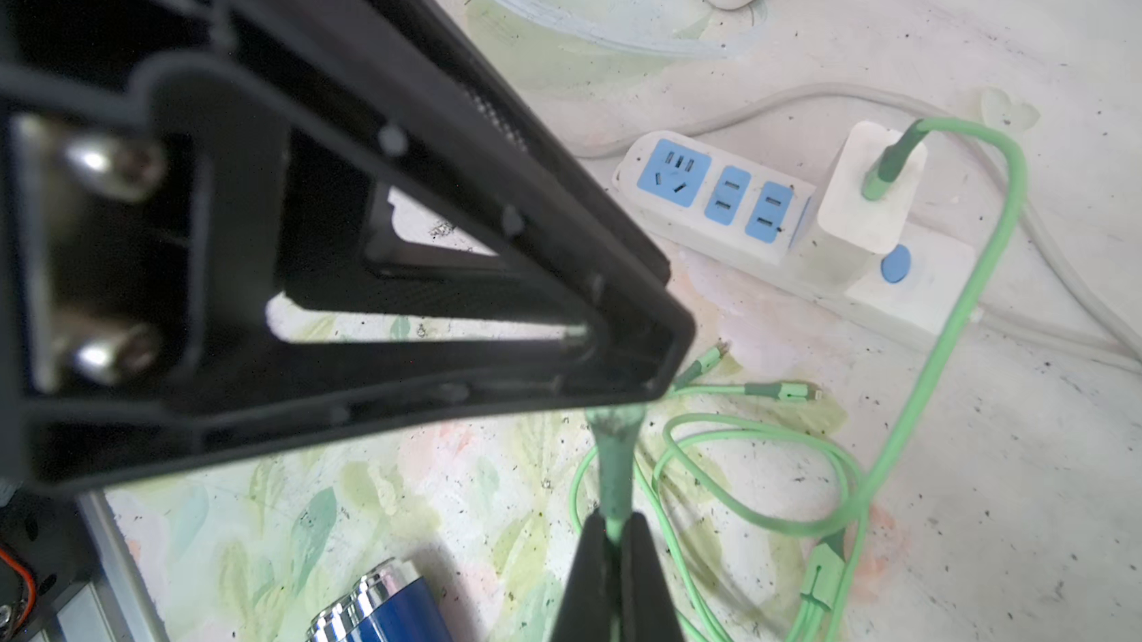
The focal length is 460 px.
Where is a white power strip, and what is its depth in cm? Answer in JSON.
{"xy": [699, 193], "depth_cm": 25.8}
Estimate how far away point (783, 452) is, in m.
0.236
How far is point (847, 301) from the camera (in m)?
0.238
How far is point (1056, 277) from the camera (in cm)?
25.1
